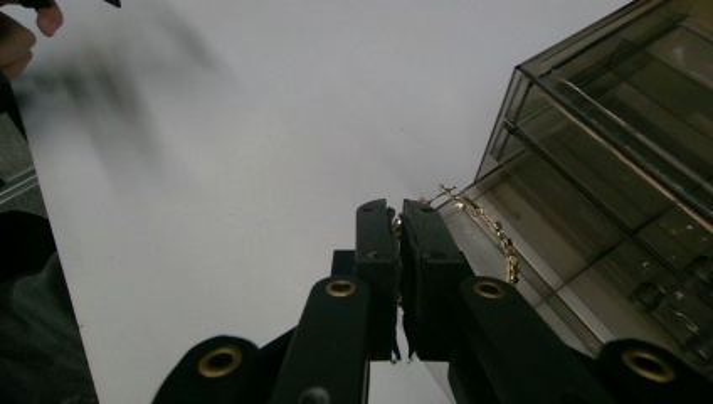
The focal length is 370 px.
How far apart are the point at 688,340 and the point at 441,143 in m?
0.172

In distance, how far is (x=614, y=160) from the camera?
0.471 feet

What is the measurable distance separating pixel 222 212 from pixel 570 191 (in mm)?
219

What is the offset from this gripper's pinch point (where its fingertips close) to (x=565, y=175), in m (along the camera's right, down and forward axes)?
(0.090, -0.019, 0.059)

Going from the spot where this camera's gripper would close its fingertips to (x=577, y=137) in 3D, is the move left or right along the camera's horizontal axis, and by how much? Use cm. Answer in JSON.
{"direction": "right", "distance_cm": 8.4}

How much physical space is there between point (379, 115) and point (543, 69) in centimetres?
14.6

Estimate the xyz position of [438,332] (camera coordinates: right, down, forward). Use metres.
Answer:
(0.016, 0.026, 0.073)

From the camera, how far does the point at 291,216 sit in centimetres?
25.6

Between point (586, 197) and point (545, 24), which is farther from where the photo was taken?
point (545, 24)

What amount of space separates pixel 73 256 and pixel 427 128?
27.6 centimetres

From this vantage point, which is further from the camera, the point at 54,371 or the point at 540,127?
the point at 54,371

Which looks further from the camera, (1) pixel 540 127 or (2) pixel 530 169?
(2) pixel 530 169

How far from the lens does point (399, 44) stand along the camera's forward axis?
322 mm

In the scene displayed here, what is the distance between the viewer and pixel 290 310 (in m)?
0.226

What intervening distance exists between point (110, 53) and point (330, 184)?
0.285 meters

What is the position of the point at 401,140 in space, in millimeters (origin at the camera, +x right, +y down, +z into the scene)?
(34, -46, 274)

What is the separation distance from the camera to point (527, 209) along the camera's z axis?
238mm

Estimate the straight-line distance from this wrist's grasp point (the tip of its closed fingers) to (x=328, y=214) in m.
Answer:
0.144

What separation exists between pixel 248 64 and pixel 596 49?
10.65 inches

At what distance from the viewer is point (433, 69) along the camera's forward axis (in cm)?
30.4

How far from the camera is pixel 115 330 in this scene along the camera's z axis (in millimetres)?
233

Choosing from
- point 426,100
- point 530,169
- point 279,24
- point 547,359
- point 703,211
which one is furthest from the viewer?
point 279,24

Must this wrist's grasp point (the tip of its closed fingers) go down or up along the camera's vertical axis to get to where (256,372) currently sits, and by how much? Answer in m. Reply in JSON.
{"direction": "down", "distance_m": 0.019}

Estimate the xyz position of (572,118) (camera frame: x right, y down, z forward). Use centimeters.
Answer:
(8.9, -3.4, 15.0)

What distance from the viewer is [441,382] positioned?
19.8cm

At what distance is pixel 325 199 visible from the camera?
0.259 m

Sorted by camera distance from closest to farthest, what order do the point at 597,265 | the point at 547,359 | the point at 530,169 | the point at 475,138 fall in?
the point at 547,359 → the point at 530,169 → the point at 597,265 → the point at 475,138
